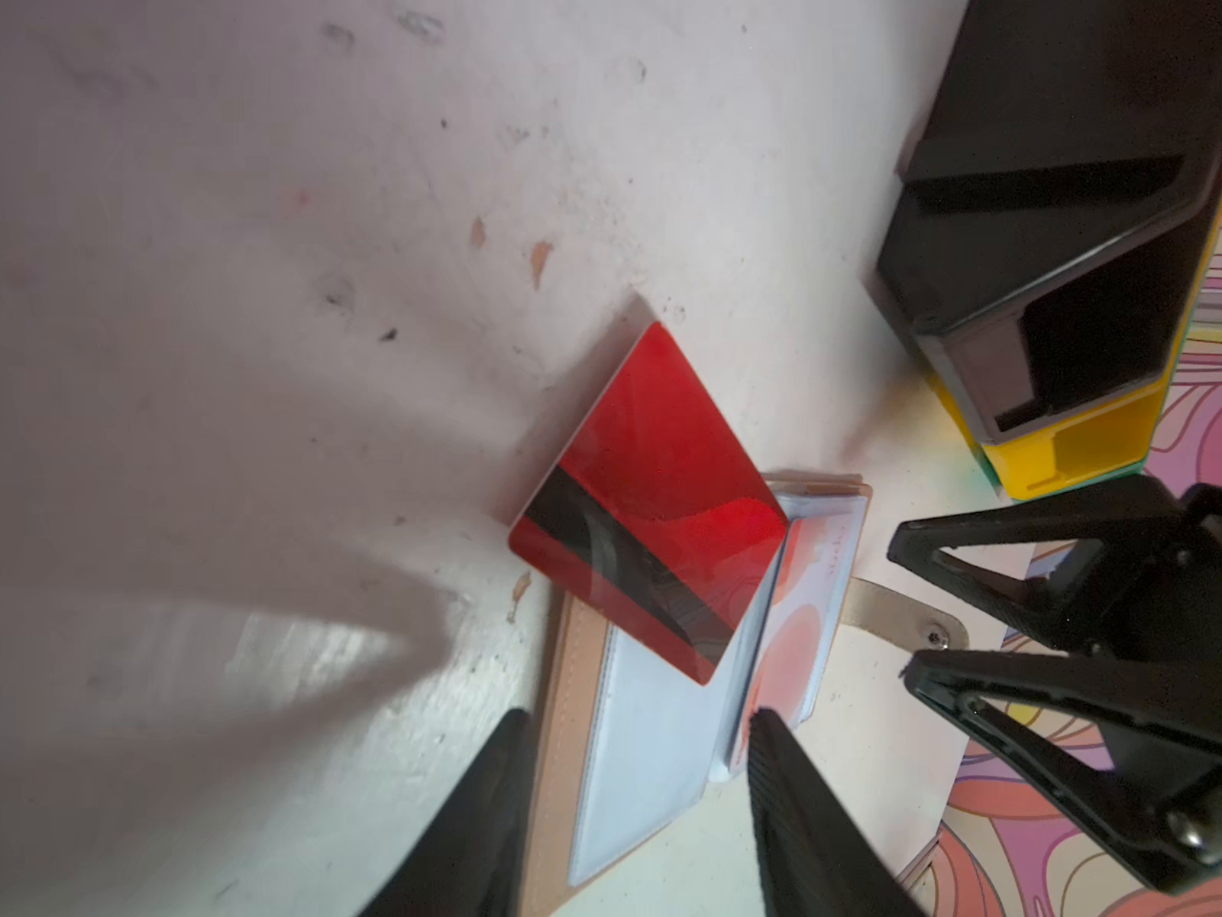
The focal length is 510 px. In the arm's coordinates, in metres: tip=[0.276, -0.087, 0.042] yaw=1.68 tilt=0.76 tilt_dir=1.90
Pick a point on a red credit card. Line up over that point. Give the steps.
Red credit card: pixel (654, 523)
Going straight down, the gripper lands at: (546, 664)
Offset right in the picture ≈ 0.028 m
Offset up in the picture ≈ 0.025 m
Picture right, in the arm's axes = (cos(yaw), sin(yaw)) = (cos(1.68), sin(1.68)) = (-0.109, 0.994)
Picture up, in the arm's axes = (-sin(yaw), cos(yaw)) = (-0.994, -0.109)
Move = offset right × picture right + offset up × picture up = 0.028 × (-0.109, 0.994) + 0.025 × (-0.994, -0.109) = (-0.028, 0.025) m
New position = tip + move = (0.276, -0.087) + (-0.028, 0.025) = (0.248, -0.062) m
Distance to move = √((-0.028)² + 0.025²) = 0.038 m
Lined up before moving (within 0.02 m)? 0.038 ≥ 0.02, so no
